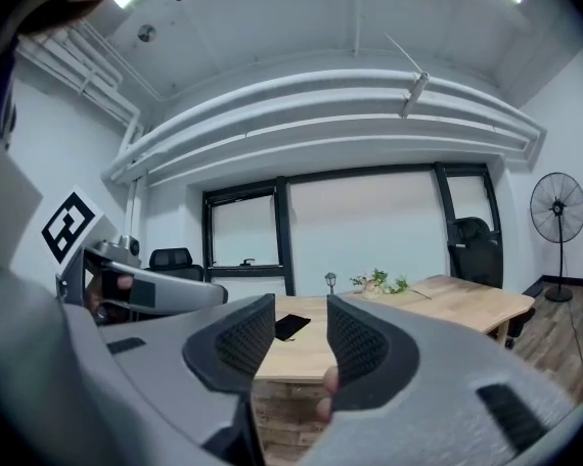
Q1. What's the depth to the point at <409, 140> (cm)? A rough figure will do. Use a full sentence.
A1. The depth of the point at <409, 140> is 98 cm.

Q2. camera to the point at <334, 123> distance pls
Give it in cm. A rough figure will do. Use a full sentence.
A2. The estimated depth of the point at <334, 123> from the camera is 100 cm.

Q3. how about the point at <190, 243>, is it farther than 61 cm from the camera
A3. yes

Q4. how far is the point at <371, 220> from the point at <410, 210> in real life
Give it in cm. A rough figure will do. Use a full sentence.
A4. The vector from the point at <410, 210> to the point at <371, 220> has a length of 43 cm.

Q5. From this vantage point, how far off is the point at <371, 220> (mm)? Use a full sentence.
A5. The distance from the camera to the point at <371, 220> is 1346 mm.

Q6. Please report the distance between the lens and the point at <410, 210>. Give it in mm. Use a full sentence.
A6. The distance between the lens and the point at <410, 210> is 1269 mm.

